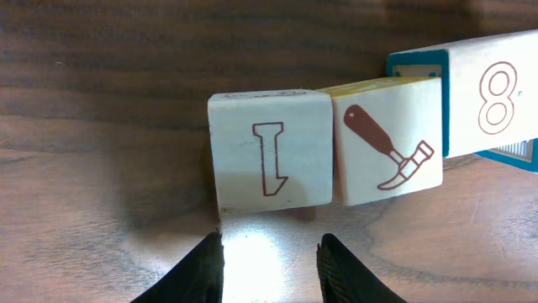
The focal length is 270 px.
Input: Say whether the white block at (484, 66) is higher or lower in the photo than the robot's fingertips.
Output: Higher.
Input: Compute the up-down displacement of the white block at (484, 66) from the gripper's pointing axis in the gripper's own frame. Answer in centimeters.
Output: Up 6.1 centimetres.
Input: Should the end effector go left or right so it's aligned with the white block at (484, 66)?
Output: Right.
